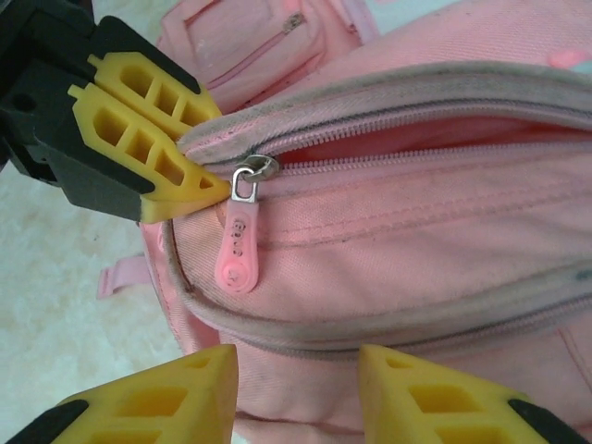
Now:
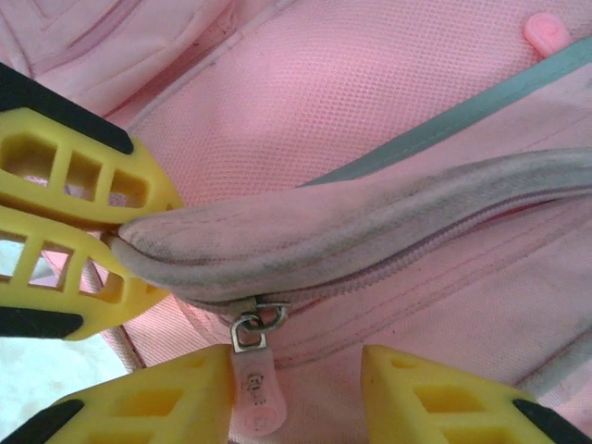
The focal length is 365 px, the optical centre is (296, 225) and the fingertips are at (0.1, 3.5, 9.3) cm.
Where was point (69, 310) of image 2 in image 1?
[147, 177]
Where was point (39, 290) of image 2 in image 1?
[130, 157]
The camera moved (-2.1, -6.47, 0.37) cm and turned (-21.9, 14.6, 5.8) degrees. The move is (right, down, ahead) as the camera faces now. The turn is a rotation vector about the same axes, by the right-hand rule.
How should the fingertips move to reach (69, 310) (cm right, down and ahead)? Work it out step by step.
In image 1: (147, 177)
Lens distortion: small
Without the rotation = (147, 177) rotated by (21.9, -14.6, -5.8) degrees = (-26, 23)
Parallax in y = 23 - 310 = -287 px
Pixels from centre = 23 - 225 = -202 px
Depth = (focal length * move down - pixels from centre * move ahead) / parallax = (365 * (-6.47) - (-202) * 0.37) / (-287) = (-2361.55 - (-74.74)) / (-287) = -2286.81 / (-287) = 8.0 cm
Right of the camera = (x - centre x) * depth / focal length = (69 - 296) * 8.0 / 365 = -5.0 cm
Down from the camera = (y - centre y) * depth / focal length = (310 - 225) * 8.0 / 365 = 1.9 cm
From the fingertips = (right, down, depth) - fingertips = (-5.0, 1.9, 8.0) - (0.1, 3.5, 9.3) = (-5.1, -1.6, -1.3) cm
Between the fingers? no
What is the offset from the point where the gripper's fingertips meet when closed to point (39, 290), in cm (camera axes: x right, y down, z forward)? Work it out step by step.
In image 1: (130, 157)
Lens distortion: small
Without the rotation = (130, 157) rotated by (21.9, -14.6, -5.8) degrees = (-64, -8)
Parallax in y = -8 - 290 = -298 px
Pixels from centre = -8 - 225 = -233 px
Depth = (focal length * move down - pixels from centre * move ahead) / parallax = (365 * (-6.47) - (-233) * 0.37) / (-298) = (-2361.55 - (-86.21)) / (-298) = -2275.34 / (-298) = 7.6 cm
Right of the camera = (x - centre x) * depth / focal length = (39 - 296) * 7.6 / 365 = -5.4 cm
Down from the camera = (y - centre y) * depth / focal length = (290 - 225) * 7.6 / 365 = 1.4 cm
From the fingertips = (right, down, depth) - fingertips = (-5.4, 1.4, 7.6) - (0.1, 3.5, 9.3) = (-5.5, -2.1, -1.7) cm
Between the fingers? no
